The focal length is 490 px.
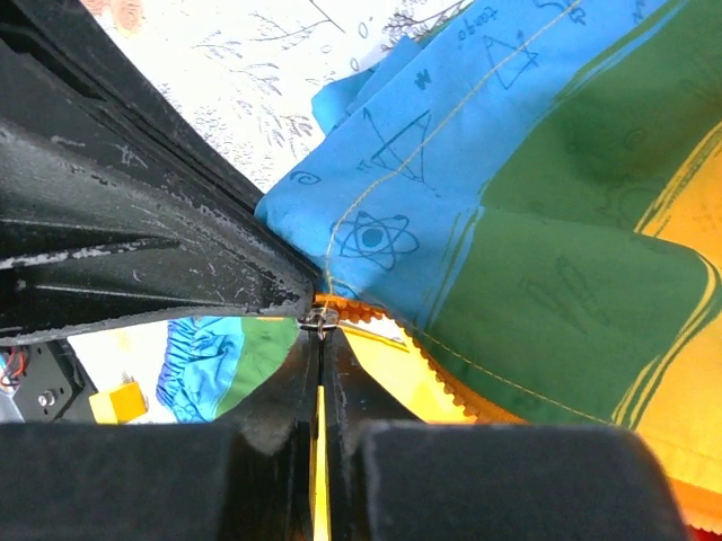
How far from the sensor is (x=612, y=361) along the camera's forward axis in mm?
106

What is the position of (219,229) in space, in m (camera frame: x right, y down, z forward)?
(-0.029, -0.008, 0.099)

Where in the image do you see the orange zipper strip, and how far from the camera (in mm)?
[358, 310], 122 mm

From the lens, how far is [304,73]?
24.2 cm

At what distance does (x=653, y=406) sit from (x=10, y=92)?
0.135 meters

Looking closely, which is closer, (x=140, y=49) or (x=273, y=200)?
(x=273, y=200)

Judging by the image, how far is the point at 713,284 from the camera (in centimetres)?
10.6

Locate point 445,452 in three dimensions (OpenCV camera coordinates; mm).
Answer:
(6, 12, 33)

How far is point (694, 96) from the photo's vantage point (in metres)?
0.157

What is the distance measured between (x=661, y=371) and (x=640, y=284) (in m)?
0.018

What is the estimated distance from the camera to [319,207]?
0.362 ft

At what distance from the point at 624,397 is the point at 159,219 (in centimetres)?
10.3

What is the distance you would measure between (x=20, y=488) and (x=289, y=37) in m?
0.250

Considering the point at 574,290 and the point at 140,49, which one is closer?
the point at 574,290

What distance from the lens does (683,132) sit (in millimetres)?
163

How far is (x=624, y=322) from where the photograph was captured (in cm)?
10.6

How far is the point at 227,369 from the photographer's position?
0.293 metres

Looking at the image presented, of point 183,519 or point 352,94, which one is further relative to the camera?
point 352,94
